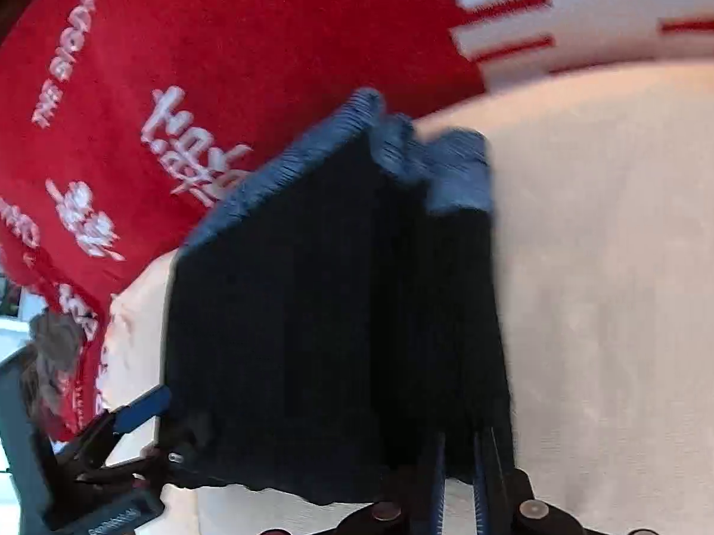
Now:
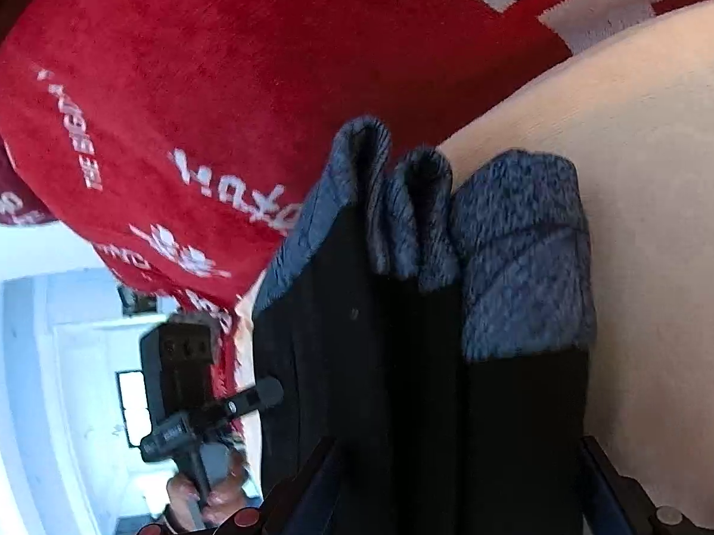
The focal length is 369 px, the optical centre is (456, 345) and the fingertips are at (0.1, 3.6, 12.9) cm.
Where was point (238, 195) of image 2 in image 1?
[193, 151]
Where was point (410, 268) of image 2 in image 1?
[399, 170]
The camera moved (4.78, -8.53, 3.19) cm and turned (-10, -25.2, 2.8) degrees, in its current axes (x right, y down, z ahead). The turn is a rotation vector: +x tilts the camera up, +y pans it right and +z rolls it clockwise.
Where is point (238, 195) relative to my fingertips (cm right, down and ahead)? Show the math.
In image 1: (193, 151)
Lens distortion: too large to triangulate
Depth by eye ≈ 24.0 cm
Right of the camera ≈ -17.5 cm
Down from the camera ≈ -12.0 cm
From the fingertips = (right, down, depth) - fingertips = (-17.5, -12.0, 24.0) - (0.1, 3.6, 12.9) = (-17.6, -15.6, 11.1) cm
Between the fingers? no
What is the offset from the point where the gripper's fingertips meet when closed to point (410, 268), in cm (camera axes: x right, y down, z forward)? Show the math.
In image 1: (399, 170)
Lens distortion: too large to triangulate
Depth by eye ≈ 10.9 cm
Right of the camera = (x - centre x) × depth / focal length = (410 - 456) × 10.9 / 369 = -1.4 cm
Down from the camera = (y - centre y) × depth / focal length = (268 - 345) × 10.9 / 369 = -2.3 cm
From the fingertips = (right, down, depth) - fingertips = (-1.4, -2.3, 10.9) - (0.1, 3.6, 12.9) = (-1.5, -5.9, -2.0) cm
Between the fingers? no
